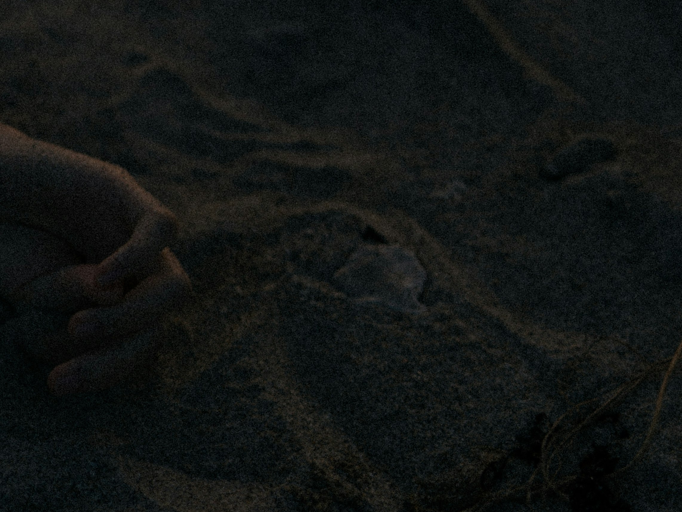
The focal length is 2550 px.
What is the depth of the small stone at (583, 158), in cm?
139.7
